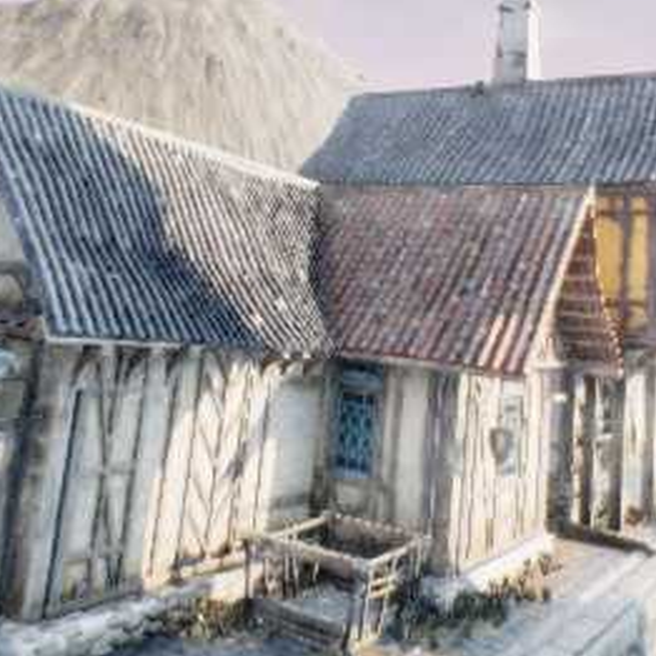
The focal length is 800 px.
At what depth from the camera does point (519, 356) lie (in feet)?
37.2

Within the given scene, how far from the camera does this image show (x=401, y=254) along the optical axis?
45.2 ft

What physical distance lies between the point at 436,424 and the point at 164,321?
4505 millimetres

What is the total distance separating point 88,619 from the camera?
9.70 metres

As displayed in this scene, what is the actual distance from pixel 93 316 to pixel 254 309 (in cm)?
308

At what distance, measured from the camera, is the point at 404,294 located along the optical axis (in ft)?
43.0

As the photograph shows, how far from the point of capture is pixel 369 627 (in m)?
11.0

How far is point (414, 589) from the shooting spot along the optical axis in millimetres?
11651

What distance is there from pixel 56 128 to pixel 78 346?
3192mm

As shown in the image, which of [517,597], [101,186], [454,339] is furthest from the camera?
[517,597]

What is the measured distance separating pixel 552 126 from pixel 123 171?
10.6 metres

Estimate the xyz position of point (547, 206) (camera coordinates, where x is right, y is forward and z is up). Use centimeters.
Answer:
(367, 1323, 209)

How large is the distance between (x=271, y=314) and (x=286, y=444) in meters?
2.09

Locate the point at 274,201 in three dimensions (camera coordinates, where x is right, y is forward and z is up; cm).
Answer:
(-98, 1437, 236)

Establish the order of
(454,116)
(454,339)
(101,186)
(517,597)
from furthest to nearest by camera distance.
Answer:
(454,116), (517,597), (454,339), (101,186)

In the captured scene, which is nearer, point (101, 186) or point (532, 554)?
point (101, 186)

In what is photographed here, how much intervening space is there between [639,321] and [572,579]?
490cm

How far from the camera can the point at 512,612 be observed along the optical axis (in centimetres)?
1249

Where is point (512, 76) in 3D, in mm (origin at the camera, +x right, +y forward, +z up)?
(4730, 19602, 6487)

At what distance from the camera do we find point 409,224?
14276 millimetres

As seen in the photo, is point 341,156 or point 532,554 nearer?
point 532,554

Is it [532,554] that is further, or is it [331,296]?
[532,554]

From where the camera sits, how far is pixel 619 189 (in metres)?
16.0
